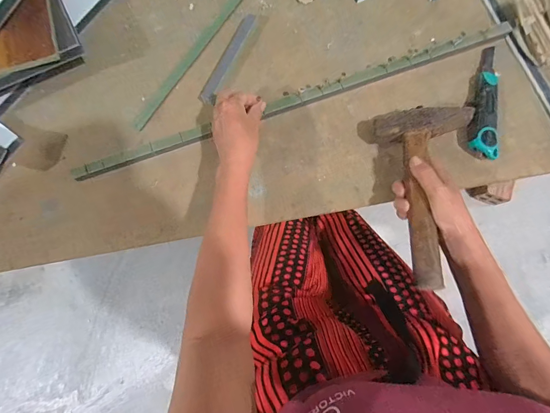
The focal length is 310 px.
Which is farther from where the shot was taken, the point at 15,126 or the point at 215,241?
the point at 15,126

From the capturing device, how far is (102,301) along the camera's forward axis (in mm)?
977

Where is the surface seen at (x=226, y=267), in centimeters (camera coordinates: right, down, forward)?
(-5.2, 6.5, 32.9)

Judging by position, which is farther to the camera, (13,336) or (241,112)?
(13,336)

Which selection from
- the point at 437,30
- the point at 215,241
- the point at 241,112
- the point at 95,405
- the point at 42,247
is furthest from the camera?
the point at 95,405

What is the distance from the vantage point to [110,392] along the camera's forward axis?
37.75 inches

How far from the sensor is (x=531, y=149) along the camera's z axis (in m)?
0.455

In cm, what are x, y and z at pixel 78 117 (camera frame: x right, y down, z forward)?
(-30.9, -14.0, 48.2)

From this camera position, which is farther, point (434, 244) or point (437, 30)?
point (437, 30)

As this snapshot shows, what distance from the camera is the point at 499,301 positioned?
342mm

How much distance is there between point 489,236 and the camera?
1.023 m

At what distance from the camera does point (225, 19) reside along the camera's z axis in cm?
51.5

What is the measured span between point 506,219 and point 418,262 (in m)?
0.849

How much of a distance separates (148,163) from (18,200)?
7.90 inches

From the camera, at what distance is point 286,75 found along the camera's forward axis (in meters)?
0.490

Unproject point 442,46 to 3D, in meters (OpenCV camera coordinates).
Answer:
(0.257, -0.244, 0.468)

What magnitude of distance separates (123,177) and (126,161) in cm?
2.5

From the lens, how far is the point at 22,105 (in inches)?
19.34

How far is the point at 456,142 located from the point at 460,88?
93 mm

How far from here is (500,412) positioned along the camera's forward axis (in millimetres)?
216

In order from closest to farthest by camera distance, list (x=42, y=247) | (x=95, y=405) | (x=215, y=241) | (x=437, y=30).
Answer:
(x=215, y=241), (x=42, y=247), (x=437, y=30), (x=95, y=405)

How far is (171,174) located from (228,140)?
126mm

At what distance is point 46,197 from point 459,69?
26.08 inches
